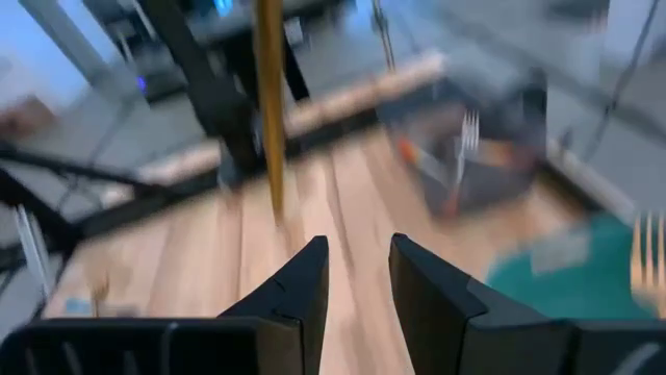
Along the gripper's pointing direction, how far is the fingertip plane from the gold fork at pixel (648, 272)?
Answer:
roughly 0.103 m
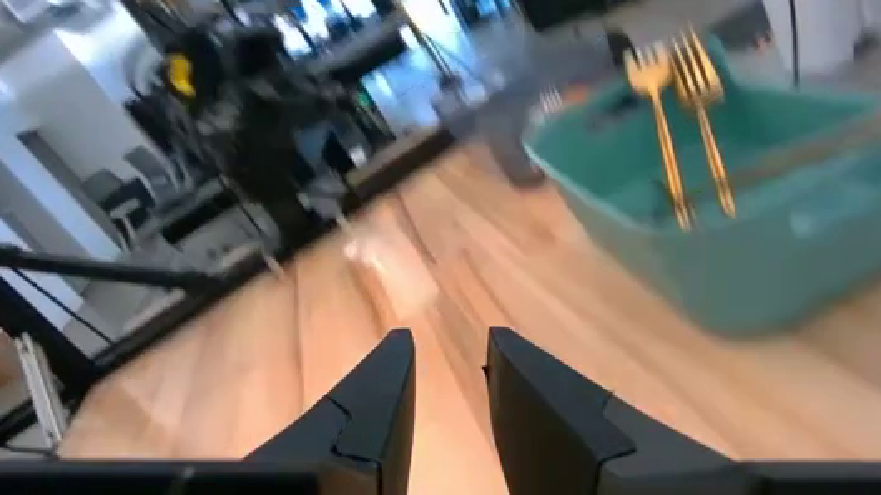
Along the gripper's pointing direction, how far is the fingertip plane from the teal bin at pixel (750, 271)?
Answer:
roughly 0.105 m
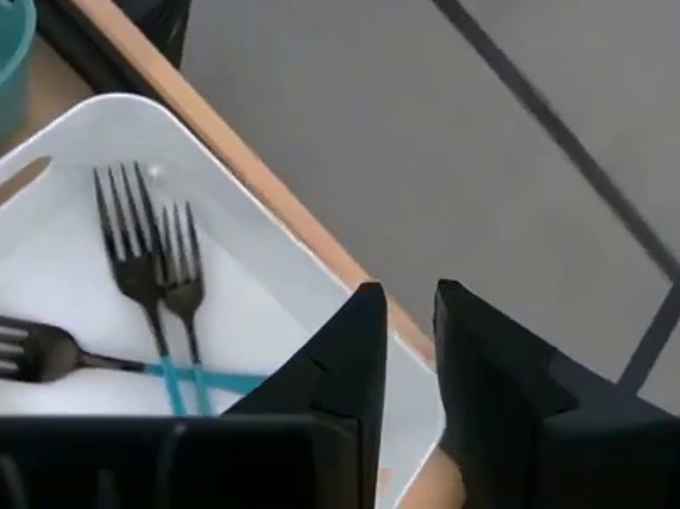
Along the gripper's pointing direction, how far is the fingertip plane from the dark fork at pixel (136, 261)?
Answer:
roughly 0.143 m
